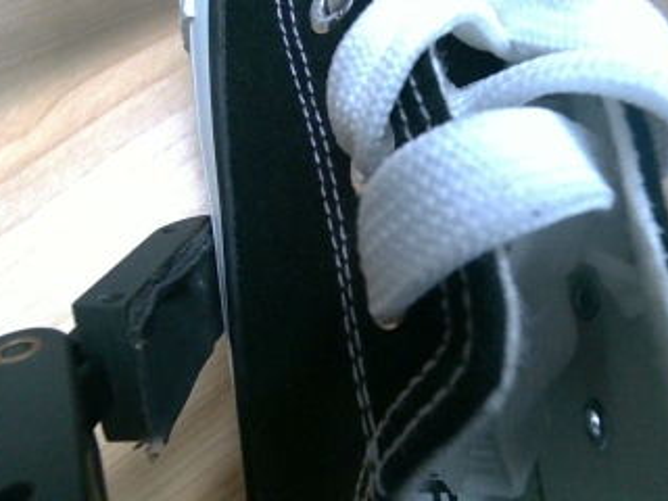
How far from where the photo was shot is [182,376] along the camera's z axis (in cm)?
8.6

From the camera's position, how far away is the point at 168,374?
0.080m

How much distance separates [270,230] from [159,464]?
76mm

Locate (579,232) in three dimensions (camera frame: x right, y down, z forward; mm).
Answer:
(33, -2, 59)

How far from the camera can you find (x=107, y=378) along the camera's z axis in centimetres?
7.3

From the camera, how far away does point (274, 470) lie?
0.100 m

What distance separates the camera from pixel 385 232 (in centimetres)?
6.1

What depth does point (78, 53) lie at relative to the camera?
0.141 m

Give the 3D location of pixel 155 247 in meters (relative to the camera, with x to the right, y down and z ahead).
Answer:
(-0.035, -0.001, 0.091)

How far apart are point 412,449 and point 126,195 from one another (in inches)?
4.46

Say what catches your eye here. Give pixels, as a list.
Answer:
- sneaker (284, 261)

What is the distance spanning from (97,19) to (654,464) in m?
0.175

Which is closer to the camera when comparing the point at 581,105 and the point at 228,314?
the point at 581,105

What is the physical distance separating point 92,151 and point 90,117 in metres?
0.011

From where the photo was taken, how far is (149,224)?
0.136 meters

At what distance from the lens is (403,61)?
0.213 ft

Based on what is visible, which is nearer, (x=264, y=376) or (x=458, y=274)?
(x=458, y=274)

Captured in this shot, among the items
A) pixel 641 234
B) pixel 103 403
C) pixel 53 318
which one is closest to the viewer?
pixel 641 234
